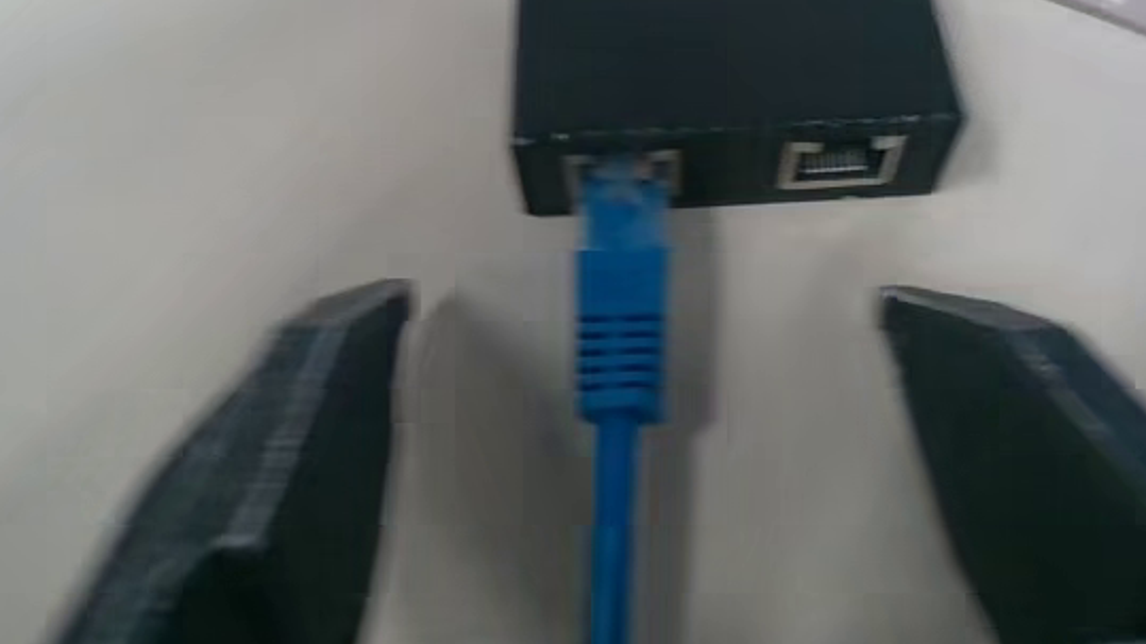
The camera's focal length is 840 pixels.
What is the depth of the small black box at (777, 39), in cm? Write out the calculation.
True size ≈ 5.4 cm
Edges: (518, 54), (936, 30)
Size in the image = √((936 - 518)² + (54 - 30)²) = 419 px
Depth = focal length · true size / size in the image = 840 · 5.4 / 419 = 10.8 cm
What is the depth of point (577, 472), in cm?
10.1
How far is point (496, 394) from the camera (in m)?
0.10
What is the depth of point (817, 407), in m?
0.10
